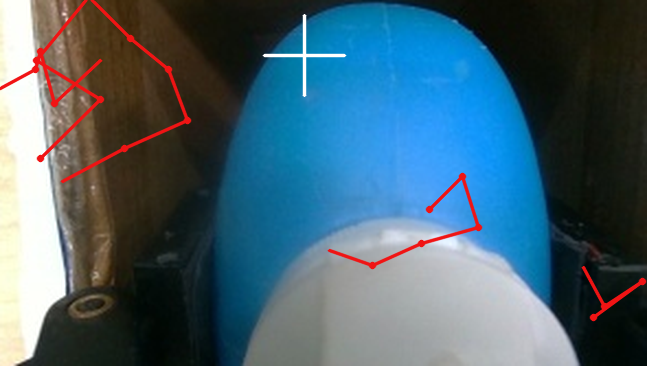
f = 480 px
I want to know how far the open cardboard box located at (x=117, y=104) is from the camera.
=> around 8.6 cm
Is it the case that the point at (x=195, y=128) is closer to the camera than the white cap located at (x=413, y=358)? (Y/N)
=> N
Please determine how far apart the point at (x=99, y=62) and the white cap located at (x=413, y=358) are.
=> around 6.8 cm
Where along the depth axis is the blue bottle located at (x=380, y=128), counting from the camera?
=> around 6.7 cm
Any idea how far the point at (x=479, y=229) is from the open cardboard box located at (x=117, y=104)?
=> around 6.6 cm
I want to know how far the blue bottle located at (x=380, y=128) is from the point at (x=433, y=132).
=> around 0.8 cm
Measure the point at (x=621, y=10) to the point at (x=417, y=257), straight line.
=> around 5.0 cm
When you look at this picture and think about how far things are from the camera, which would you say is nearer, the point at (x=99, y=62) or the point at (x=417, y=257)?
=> the point at (x=417, y=257)
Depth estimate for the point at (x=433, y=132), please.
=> around 6.7 cm
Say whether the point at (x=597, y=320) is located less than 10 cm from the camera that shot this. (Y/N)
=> Y
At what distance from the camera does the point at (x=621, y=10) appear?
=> around 7.1 cm
